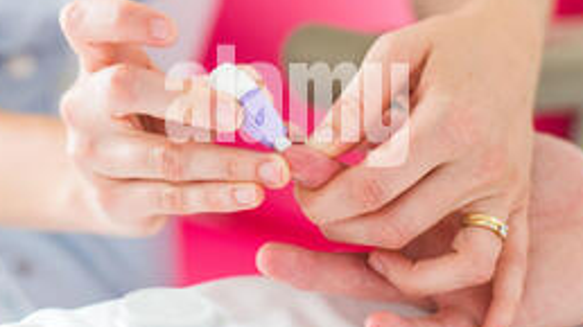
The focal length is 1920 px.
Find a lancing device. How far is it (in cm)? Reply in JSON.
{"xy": [251, 107], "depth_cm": 67.4}
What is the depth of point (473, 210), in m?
0.73
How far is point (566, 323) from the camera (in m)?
0.72
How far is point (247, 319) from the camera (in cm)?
70.2
